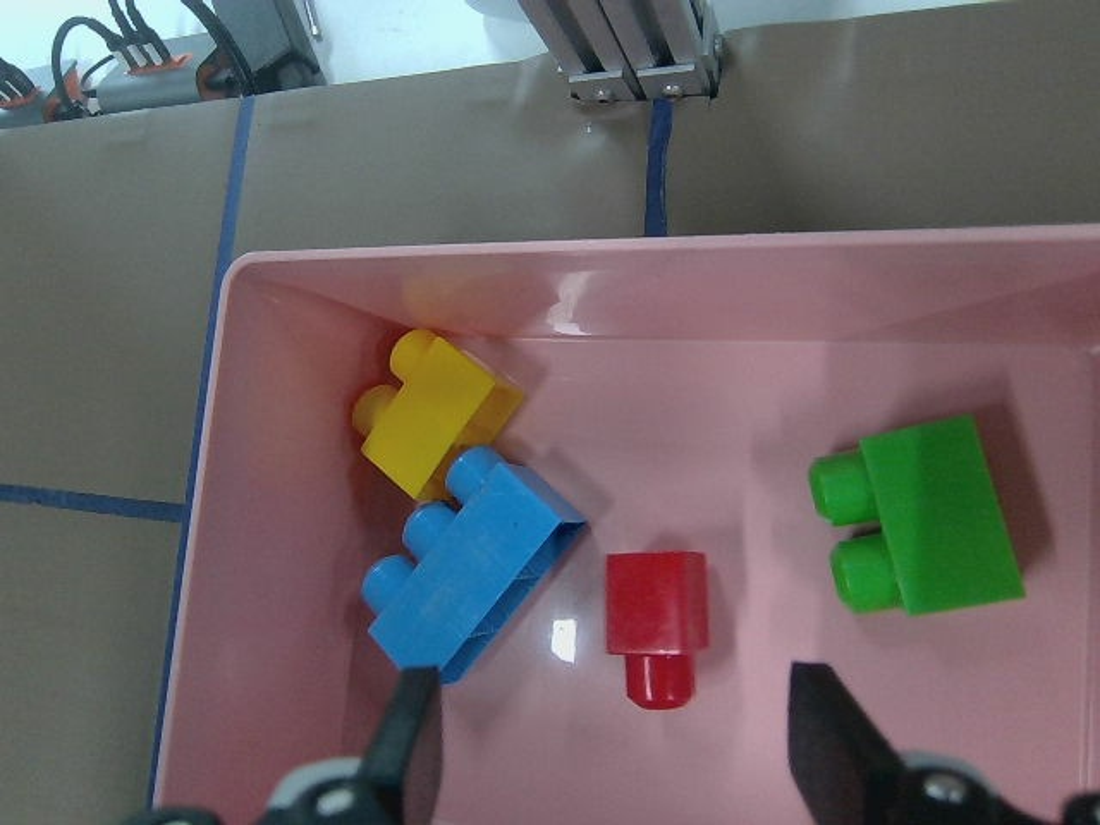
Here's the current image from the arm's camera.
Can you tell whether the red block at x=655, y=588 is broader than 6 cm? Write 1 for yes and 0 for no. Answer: 0
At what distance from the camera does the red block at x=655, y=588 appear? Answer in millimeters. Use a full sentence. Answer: From where the picture was taken, the red block at x=655, y=588 is about 301 mm away.
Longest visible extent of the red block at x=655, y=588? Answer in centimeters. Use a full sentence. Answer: The estimated length of the red block at x=655, y=588 is 5.8 cm.
